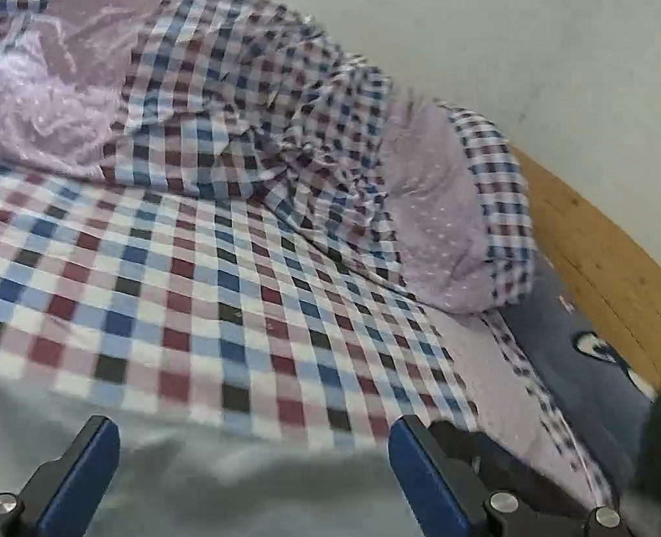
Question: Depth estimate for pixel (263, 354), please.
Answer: 35.5 cm

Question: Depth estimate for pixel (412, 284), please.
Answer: 71.4 cm

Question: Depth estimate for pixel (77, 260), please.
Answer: 31.8 cm

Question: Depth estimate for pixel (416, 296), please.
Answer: 69.0 cm

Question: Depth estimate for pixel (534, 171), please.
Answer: 130.8 cm

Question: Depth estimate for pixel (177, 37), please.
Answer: 60.0 cm

